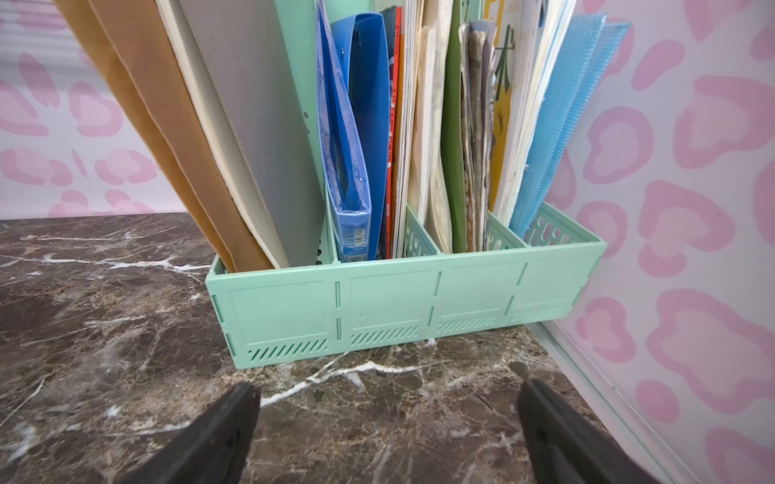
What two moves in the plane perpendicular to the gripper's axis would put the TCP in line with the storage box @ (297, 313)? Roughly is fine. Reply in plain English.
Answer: Go 7 centimeters to the left and 5 centimeters down.
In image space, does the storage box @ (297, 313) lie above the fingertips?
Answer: Yes.
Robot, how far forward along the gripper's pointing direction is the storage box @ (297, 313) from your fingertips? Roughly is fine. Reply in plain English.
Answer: It's 10 centimeters.
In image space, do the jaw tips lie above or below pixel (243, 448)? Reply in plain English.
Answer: The jaw tips appear above pixel (243, 448) in the image.
